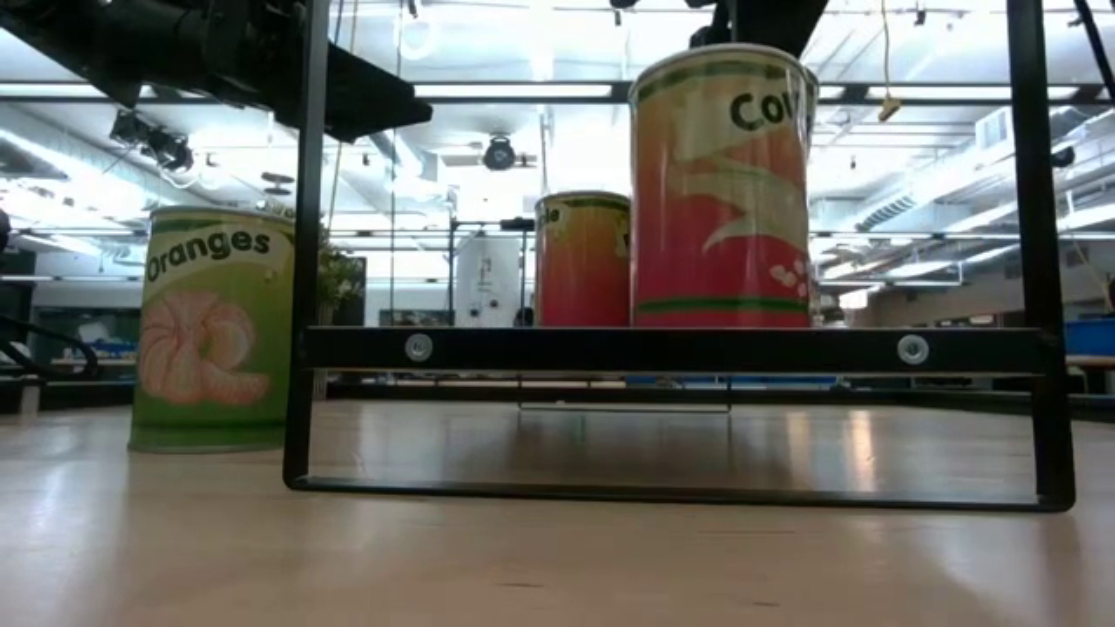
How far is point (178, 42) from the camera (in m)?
0.368
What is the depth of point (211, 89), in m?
0.381
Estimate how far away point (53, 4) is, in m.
0.365
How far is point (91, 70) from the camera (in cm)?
37.4
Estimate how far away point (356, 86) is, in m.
0.361
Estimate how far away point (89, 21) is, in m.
0.381
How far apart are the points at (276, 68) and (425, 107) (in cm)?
10.9
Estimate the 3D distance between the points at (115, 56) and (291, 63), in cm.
14.2
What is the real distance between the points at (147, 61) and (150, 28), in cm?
2.1
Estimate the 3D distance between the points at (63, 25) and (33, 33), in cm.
1.8
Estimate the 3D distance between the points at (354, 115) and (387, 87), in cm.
7.7
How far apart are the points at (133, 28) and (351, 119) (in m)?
0.139
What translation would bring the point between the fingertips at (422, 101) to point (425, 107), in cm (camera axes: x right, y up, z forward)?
-0.3, 0.5, 2.4
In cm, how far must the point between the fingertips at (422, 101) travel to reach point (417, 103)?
2.7
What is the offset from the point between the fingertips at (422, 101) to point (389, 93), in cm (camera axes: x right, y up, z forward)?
-1.4, -0.6, -3.1
